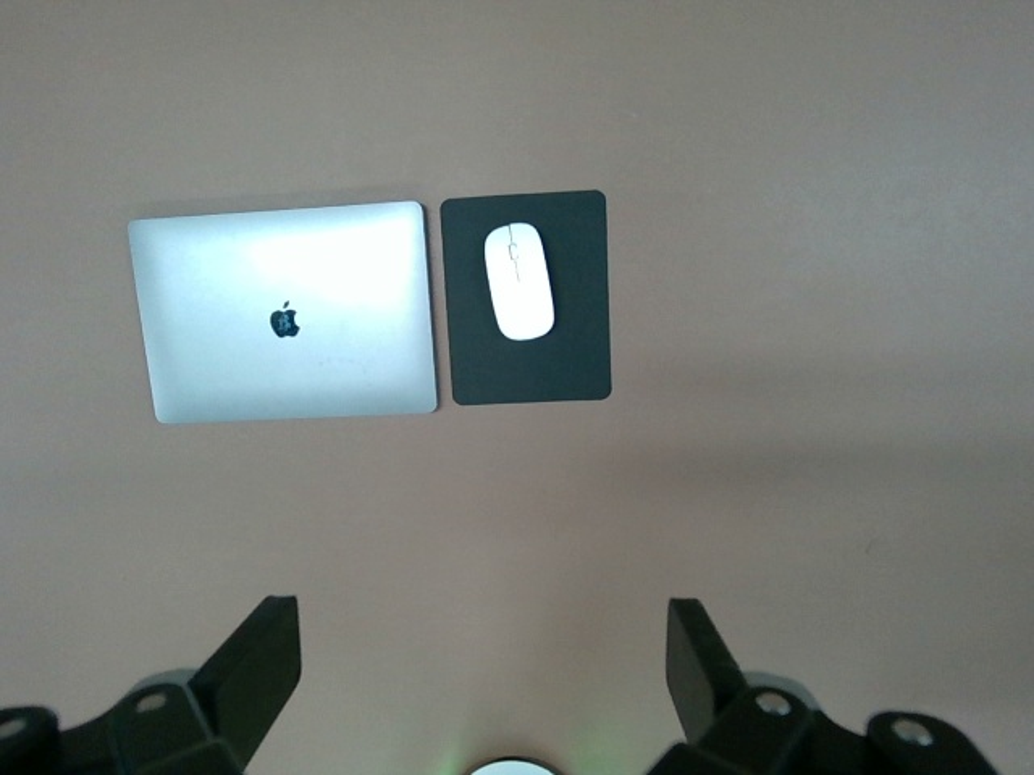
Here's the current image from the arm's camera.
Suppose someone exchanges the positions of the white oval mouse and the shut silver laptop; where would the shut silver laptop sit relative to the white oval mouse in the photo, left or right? Right
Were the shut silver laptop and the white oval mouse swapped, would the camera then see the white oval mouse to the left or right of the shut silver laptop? Left
